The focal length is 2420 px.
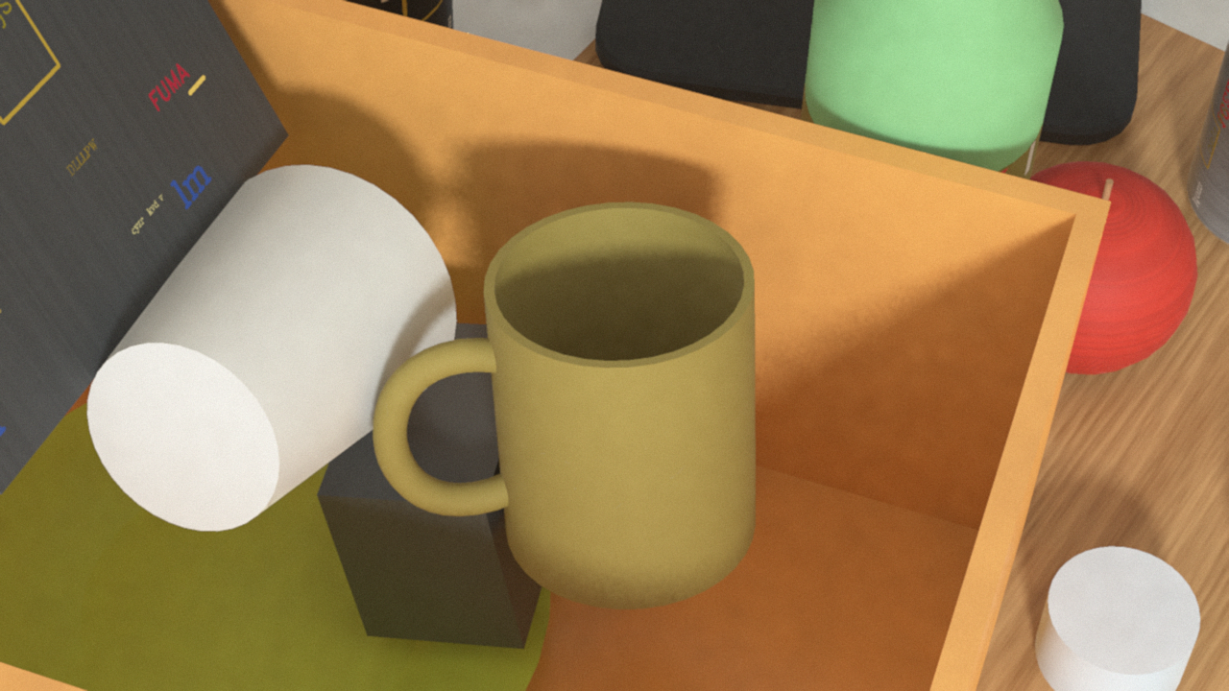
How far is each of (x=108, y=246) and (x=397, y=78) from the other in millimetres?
126

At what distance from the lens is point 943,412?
2.626 ft

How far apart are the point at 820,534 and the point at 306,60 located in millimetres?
240

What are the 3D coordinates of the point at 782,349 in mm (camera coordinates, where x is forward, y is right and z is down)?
(804, 56, 1)

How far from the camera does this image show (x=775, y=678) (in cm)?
80.4

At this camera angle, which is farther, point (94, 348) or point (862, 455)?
point (862, 455)

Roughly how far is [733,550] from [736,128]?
0.127 meters

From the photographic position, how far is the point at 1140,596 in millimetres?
797

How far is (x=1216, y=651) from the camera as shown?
81.7 cm

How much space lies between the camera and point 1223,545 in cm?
84.4

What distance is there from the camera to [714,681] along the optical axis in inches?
31.58

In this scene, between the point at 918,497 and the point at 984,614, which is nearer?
the point at 984,614

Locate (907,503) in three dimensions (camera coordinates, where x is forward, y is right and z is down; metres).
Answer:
(0.845, 0.102, 0.055)

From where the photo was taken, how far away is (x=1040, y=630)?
31.80 inches

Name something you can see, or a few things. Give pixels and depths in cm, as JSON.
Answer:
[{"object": "cap", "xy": [1117, 624], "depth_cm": 79.0}, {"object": "mug", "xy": [599, 435], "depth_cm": 67.4}]

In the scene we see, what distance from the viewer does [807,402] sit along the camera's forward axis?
32.33 inches

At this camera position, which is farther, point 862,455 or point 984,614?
point 862,455

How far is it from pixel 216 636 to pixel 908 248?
0.263 metres
